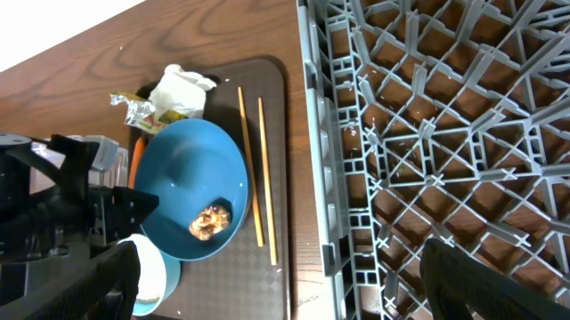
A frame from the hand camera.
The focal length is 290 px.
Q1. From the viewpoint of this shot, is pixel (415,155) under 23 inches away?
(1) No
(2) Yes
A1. (2) Yes

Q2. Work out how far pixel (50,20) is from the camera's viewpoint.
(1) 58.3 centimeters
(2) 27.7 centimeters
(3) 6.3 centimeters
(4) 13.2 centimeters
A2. (1) 58.3 centimeters

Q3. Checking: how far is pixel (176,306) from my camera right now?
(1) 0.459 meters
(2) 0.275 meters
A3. (1) 0.459 meters

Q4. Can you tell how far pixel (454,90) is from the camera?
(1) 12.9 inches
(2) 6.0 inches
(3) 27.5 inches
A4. (1) 12.9 inches

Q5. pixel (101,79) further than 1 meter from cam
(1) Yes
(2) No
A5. (2) No

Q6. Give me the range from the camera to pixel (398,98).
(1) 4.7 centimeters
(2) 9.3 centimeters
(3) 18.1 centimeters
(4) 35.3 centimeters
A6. (4) 35.3 centimeters

